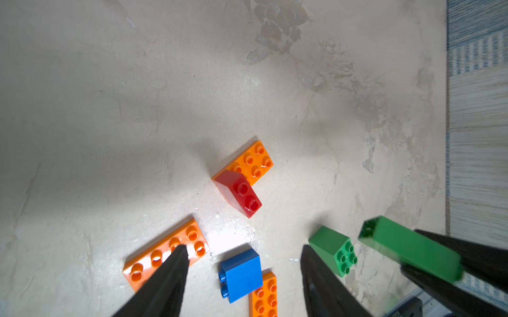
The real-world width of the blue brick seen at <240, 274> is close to 4.3 centimeters.
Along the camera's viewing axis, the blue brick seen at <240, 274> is 17.1 centimeters out.
